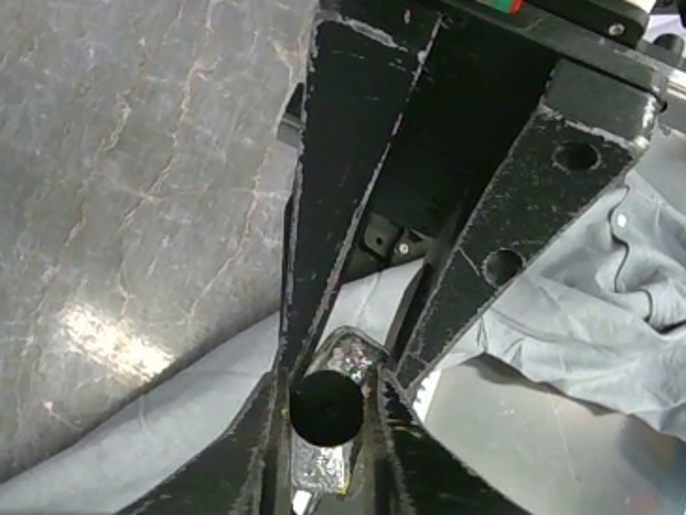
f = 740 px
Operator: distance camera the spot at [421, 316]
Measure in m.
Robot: Roughly 0.171 m
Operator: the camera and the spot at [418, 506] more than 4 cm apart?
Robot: Yes
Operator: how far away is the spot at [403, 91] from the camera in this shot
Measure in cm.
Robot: Roughly 13.9 cm
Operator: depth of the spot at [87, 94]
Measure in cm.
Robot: Roughly 49.3 cm
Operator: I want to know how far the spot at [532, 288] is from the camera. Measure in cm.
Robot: Roughly 63.2 cm
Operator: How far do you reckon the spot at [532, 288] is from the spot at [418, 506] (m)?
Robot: Roughly 0.574 m
